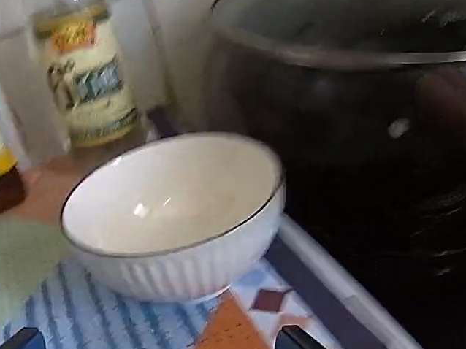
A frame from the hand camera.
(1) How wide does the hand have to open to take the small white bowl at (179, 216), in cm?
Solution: 11.7 centimetres
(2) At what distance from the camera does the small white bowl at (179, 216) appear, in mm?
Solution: 326 millimetres
